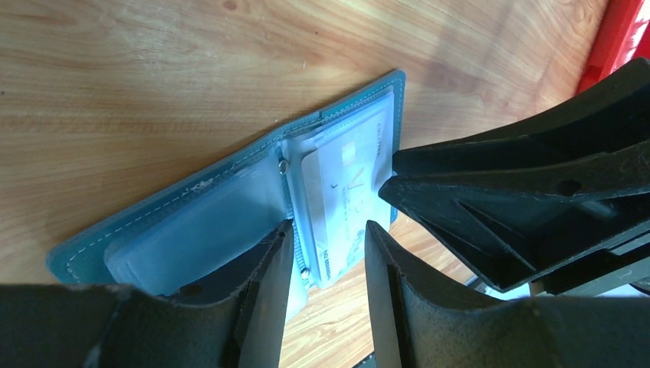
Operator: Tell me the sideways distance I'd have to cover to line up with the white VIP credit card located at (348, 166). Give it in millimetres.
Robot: 9 mm right
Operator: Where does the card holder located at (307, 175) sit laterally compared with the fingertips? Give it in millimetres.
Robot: 8 mm left
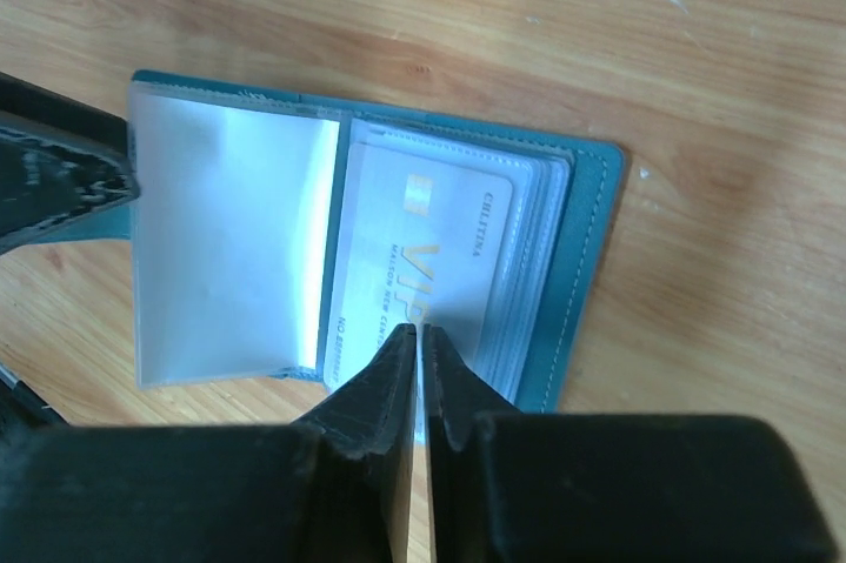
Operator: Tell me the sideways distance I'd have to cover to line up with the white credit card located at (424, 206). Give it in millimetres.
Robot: 7 mm right
